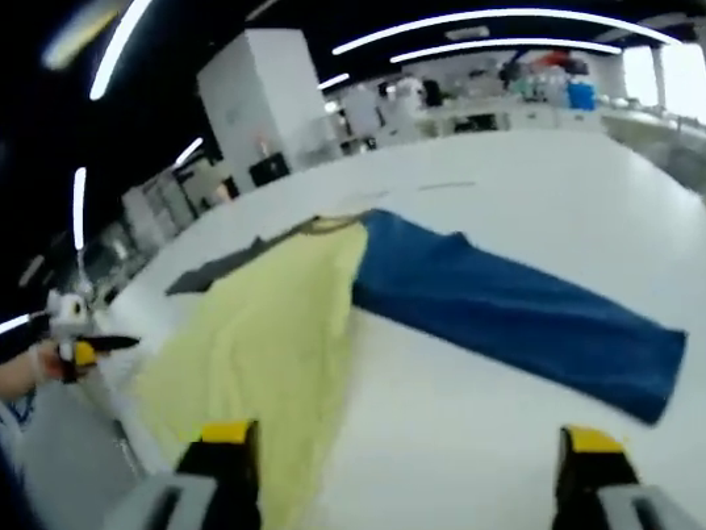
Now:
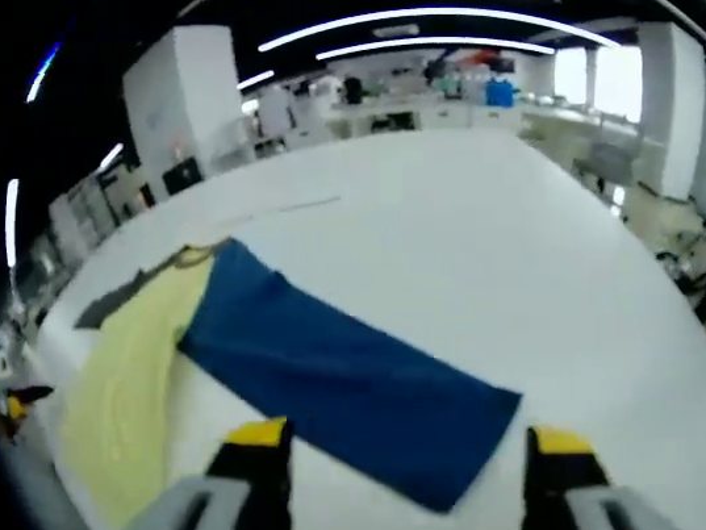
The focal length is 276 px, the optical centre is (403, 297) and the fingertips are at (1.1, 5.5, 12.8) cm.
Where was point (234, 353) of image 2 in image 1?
[429, 298]
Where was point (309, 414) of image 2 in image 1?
[519, 346]
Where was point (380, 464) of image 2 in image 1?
[593, 383]
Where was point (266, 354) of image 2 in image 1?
[468, 297]
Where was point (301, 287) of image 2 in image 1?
[481, 247]
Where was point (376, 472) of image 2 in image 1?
[590, 389]
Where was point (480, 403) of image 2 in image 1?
[655, 338]
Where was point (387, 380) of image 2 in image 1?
[583, 320]
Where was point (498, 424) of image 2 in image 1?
[674, 356]
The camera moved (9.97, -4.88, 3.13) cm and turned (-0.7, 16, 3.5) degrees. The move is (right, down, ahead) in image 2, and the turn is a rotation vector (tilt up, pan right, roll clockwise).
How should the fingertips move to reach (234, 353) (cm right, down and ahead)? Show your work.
In image 1: (429, 298)
Lens distortion: too large to triangulate
Estimated depth ≈ 20.3 cm
Right of the camera ≈ -14.6 cm
Down from the camera ≈ 4.8 cm
Offset = (right, down, depth) - fingertips = (-14.6, 4.8, 20.3) - (1.1, 5.5, 12.8) = (-15.7, -0.7, 7.5) cm
Is that point where the fingertips would close? no
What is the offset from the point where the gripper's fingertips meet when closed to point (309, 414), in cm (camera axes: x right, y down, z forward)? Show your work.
In image 1: (519, 346)
Lens distortion: too large to triangulate
Estimated depth ≈ 16.5 cm
Right of the camera ≈ -6.3 cm
Down from the camera ≈ 7.9 cm
Offset = (right, down, depth) - fingertips = (-6.3, 7.9, 16.5) - (1.1, 5.5, 12.8) = (-7.4, 2.4, 3.7) cm
Is that point where the fingertips would close? no
